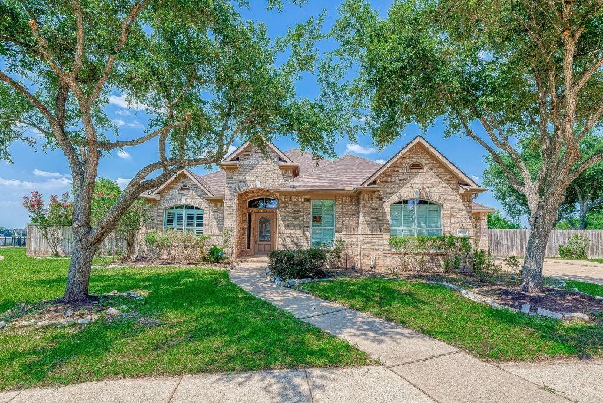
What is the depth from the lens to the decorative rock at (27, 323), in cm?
491.0
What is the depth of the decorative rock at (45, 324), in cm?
487.5
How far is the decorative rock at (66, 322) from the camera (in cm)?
495.7
